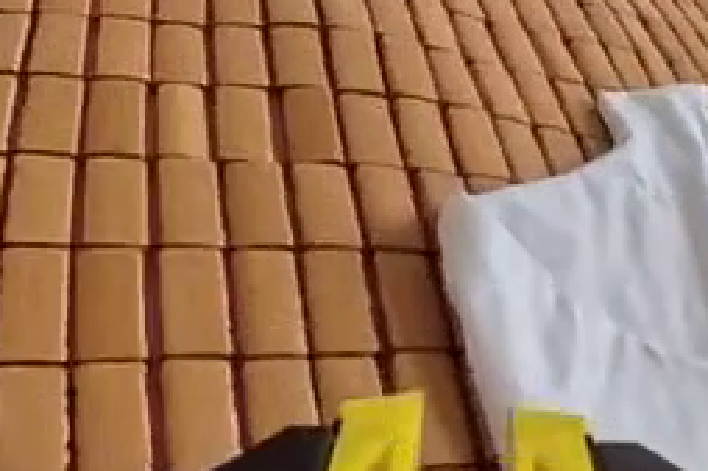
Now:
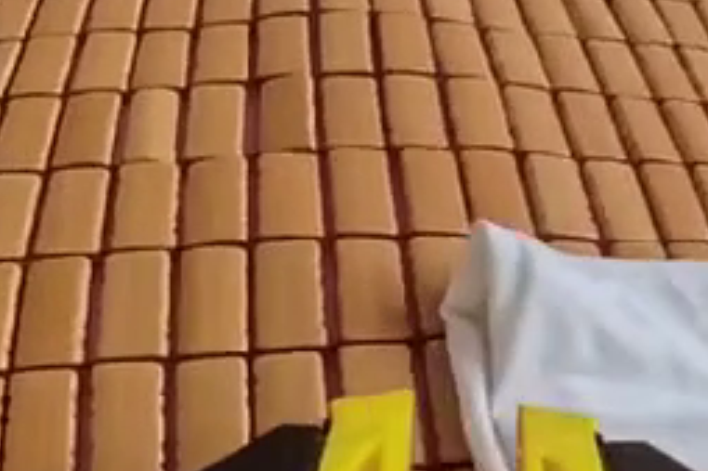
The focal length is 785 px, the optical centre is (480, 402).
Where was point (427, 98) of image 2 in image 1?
[432, 123]
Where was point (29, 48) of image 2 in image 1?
[39, 24]
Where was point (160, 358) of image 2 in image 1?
[222, 354]
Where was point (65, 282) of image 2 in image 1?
[116, 273]
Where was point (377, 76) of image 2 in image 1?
[387, 97]
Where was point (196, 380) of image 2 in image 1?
[261, 377]
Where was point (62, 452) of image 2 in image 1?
[137, 444]
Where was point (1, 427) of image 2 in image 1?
[65, 418]
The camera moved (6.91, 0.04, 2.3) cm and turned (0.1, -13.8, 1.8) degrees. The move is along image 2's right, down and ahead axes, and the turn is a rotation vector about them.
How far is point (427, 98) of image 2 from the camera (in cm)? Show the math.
Match in image 1: (432, 123)
Lens distortion: too large to triangulate
Depth by eye ≈ 27.5 cm
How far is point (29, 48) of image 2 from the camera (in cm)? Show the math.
Match in image 1: (39, 24)
Lens distortion: too large to triangulate
Depth by eye ≈ 25.7 cm
